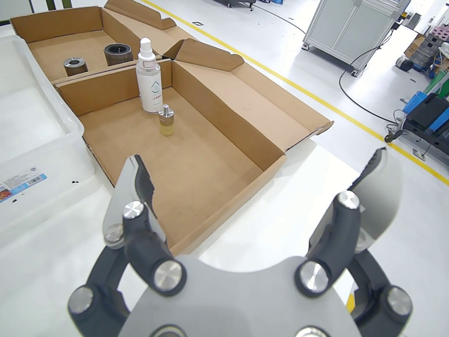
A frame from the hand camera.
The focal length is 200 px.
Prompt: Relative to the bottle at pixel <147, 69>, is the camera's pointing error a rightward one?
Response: yes

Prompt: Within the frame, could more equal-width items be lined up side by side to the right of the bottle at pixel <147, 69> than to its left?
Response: yes

